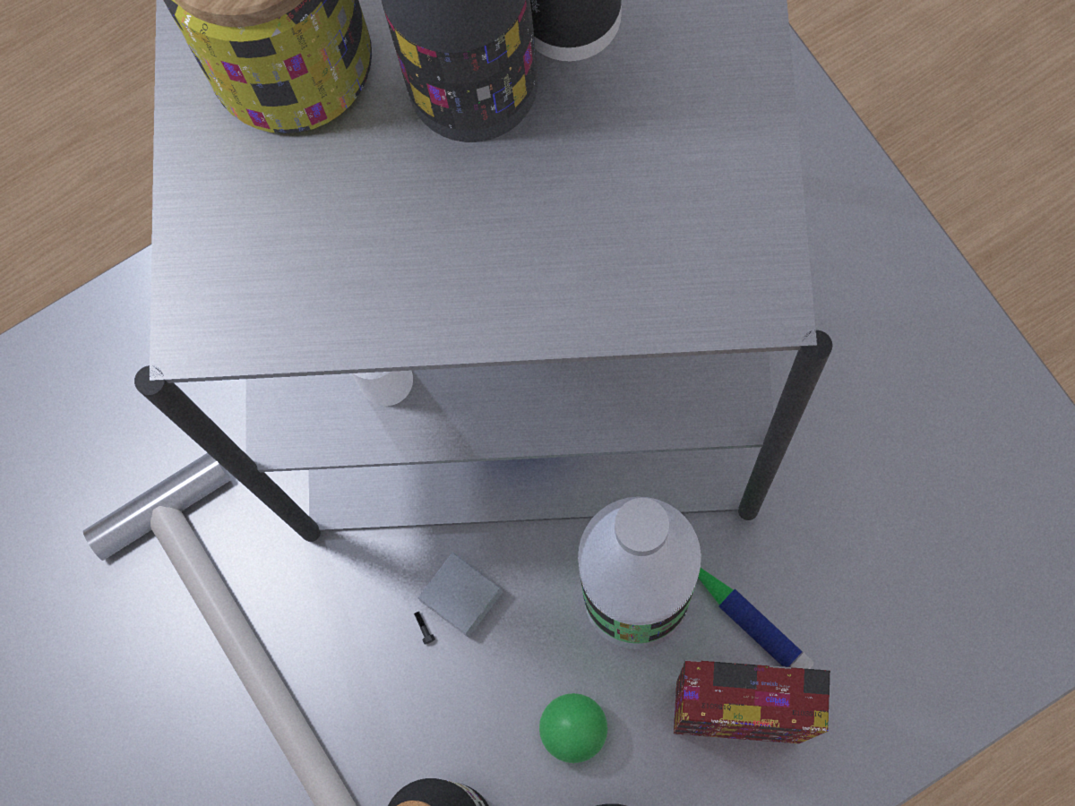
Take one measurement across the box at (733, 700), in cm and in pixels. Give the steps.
Actual span: about 9.5 cm
Opposite edges: (675, 696), (828, 708)
Apparent span = sqrt((828 - 675)^2 + (708 - 696)^2) = 153 px
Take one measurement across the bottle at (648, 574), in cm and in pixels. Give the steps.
Actual span: about 7.3 cm
Opposite edges: (578, 557), (694, 586)
Apparent span = sqrt((694 - 578)^2 + (586 - 557)^2) = 120 px
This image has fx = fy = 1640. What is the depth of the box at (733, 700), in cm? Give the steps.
Distance = focal length * actual span / apparent span = 1640 * 9.5 / 153 = 101.8 cm
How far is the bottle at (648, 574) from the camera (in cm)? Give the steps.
Distance = focal length * actual span / apparent span = 1640 * 7.3 / 120 = 99.8 cm
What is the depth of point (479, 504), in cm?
121.2
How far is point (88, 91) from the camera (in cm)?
225.6
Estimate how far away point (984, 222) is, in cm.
214.7
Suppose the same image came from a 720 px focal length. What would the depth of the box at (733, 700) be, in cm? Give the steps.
Distance = focal length * actual span / apparent span = 720 * 9.5 / 153 = 44.7 cm
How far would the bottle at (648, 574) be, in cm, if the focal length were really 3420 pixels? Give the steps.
Distance = focal length * actual span / apparent span = 3420 * 7.3 / 120 = 208.1 cm
